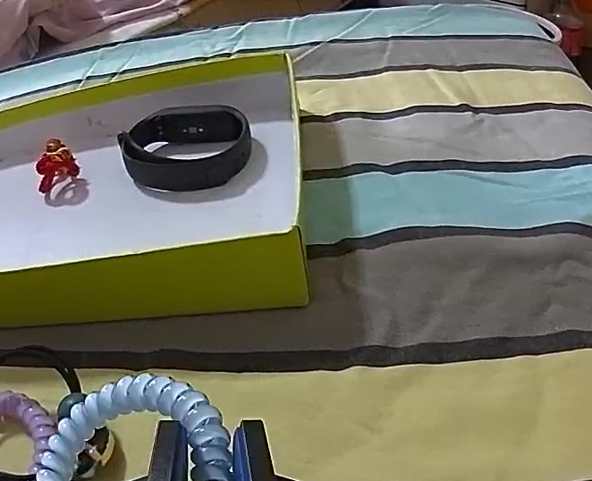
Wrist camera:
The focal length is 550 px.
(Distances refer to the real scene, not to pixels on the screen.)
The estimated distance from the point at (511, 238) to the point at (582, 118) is 11 centimeters.
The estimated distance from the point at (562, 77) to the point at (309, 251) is 21 centimeters.
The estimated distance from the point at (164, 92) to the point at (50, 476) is 23 centimeters.
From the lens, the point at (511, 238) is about 20 centimeters away.
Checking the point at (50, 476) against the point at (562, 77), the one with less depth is the point at (50, 476).
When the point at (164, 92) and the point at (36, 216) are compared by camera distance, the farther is the point at (164, 92).
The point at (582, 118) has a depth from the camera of 26 centimeters.
